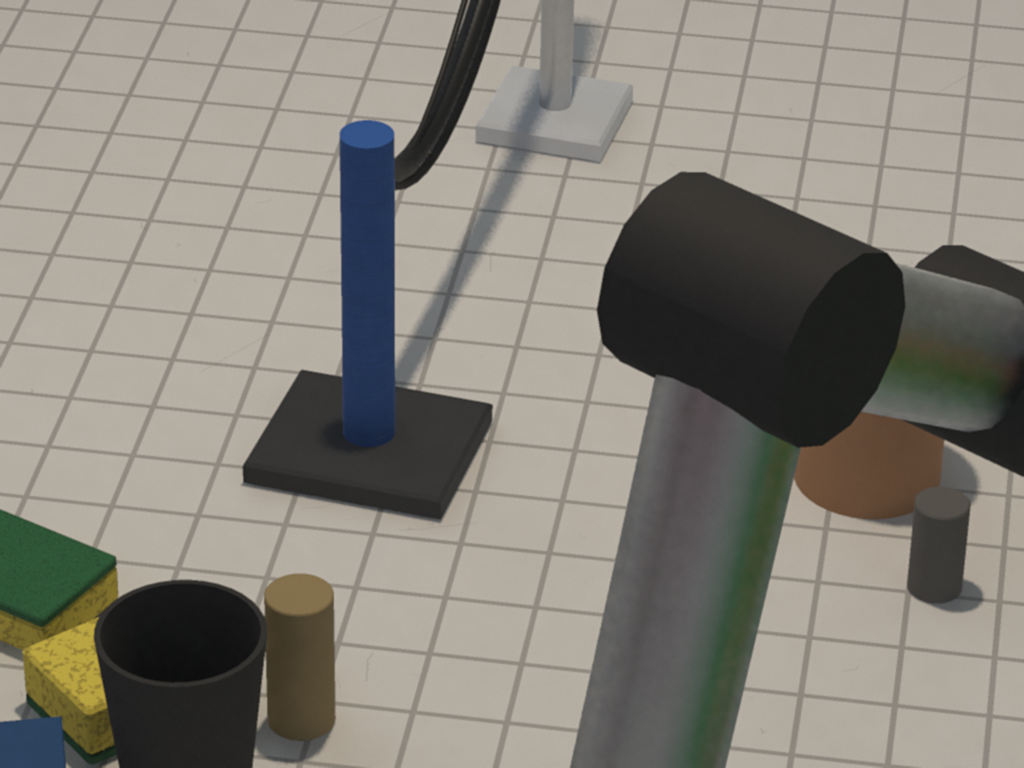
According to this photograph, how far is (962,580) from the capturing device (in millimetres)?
2003

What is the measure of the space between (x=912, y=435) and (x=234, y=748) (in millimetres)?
443

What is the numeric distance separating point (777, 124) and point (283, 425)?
0.46m

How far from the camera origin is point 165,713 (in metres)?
1.77

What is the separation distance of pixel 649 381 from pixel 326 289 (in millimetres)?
208

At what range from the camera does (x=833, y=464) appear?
6.726 ft

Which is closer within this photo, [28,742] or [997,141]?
[28,742]

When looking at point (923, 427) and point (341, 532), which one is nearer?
point (923, 427)

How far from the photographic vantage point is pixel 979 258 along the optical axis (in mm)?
1703

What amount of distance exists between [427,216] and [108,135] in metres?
0.22

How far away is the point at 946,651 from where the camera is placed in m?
1.97

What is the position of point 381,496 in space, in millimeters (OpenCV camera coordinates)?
(-70, 61, 2056)

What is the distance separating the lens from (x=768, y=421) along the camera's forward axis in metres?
1.47

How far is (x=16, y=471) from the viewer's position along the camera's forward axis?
2.09 meters

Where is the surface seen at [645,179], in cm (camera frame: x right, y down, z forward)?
(8.2, -12.6, 234.9)

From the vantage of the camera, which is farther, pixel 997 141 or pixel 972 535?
pixel 997 141

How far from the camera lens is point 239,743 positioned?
179.8cm
